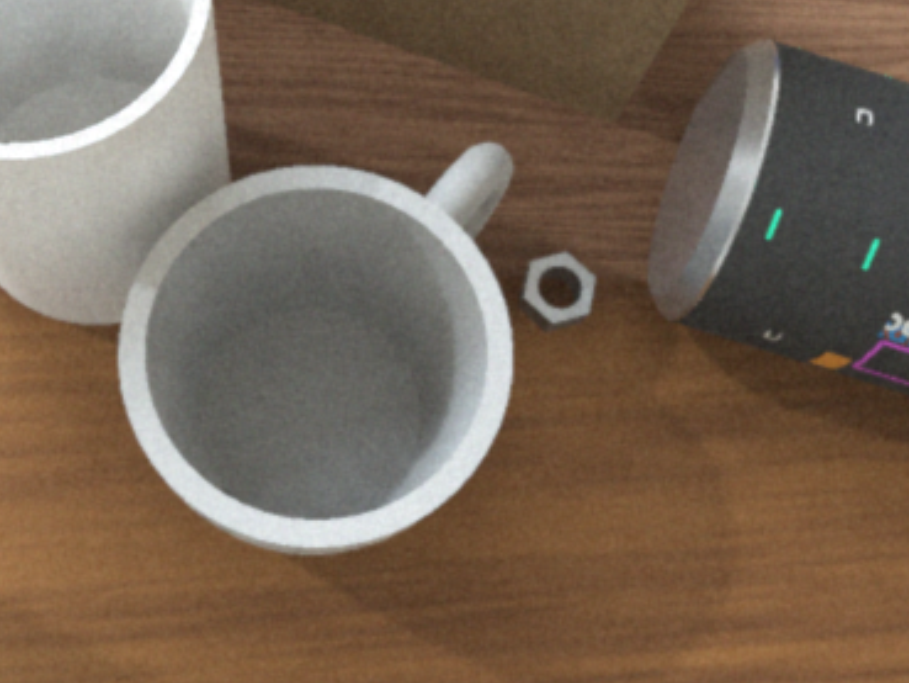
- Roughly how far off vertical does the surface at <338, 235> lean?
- ~4 degrees
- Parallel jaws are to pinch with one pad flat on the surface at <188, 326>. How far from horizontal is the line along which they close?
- ~6 degrees
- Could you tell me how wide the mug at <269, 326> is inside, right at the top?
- ~6.2cm
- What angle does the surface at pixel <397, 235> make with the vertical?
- ~2 degrees
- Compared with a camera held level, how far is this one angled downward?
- ~73 degrees
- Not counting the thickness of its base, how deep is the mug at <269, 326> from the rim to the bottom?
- ~6.0cm
